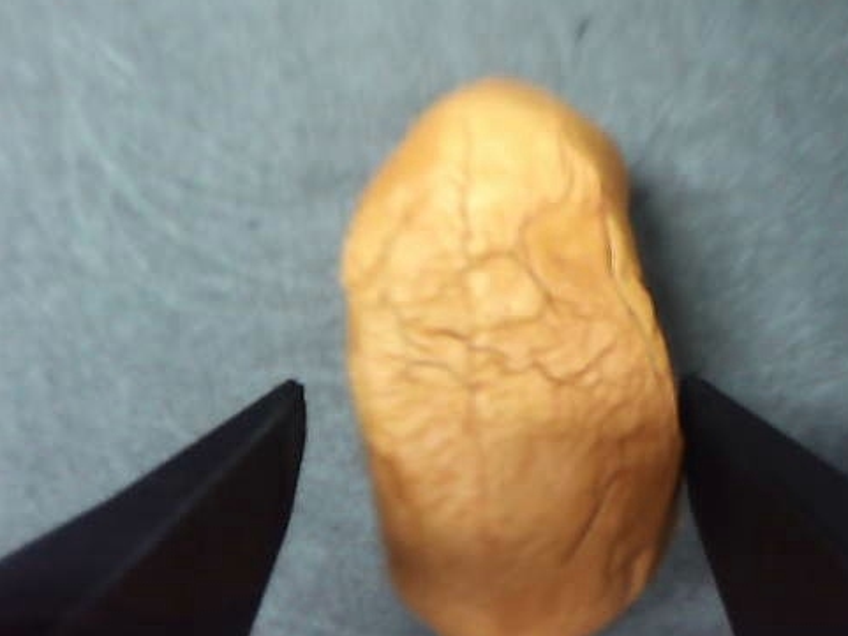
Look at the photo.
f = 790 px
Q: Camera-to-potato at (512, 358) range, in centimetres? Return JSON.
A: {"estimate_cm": 10.8}
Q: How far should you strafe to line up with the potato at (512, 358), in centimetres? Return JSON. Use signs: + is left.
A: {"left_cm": -0.2}
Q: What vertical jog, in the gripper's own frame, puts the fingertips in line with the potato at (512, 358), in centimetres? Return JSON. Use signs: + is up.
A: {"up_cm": 1.5}
